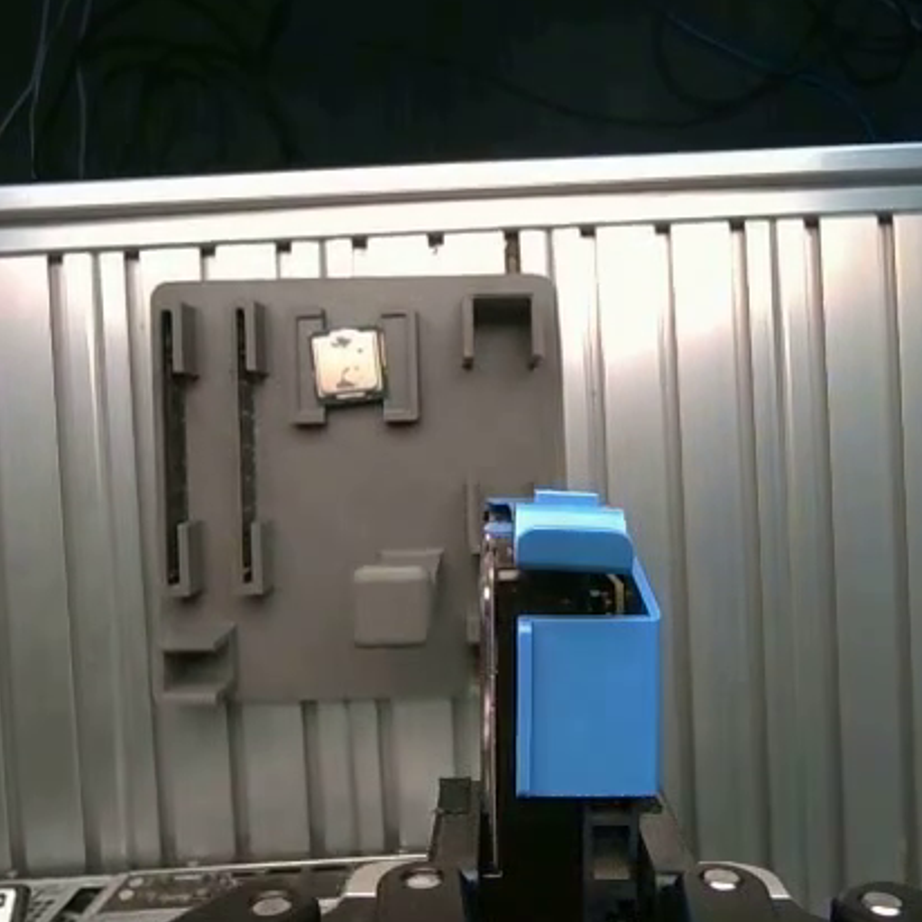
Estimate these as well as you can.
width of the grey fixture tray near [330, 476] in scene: 19.1 centimeters
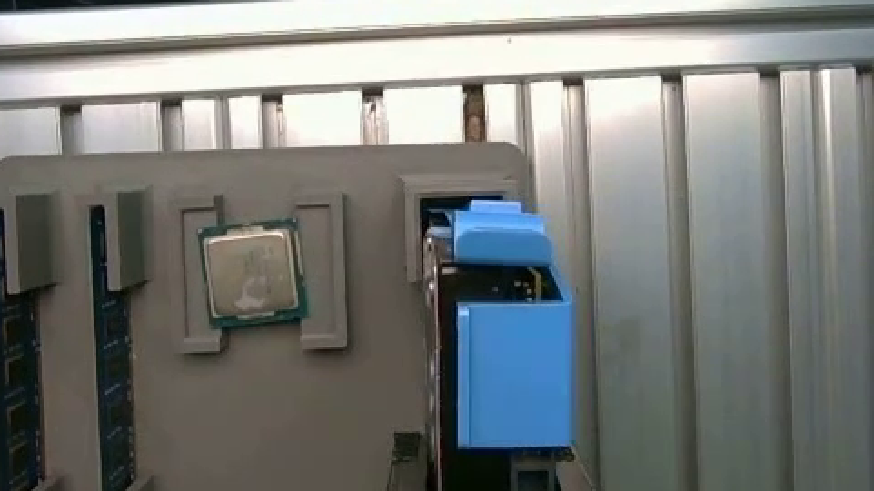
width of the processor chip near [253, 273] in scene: 3.5 centimeters
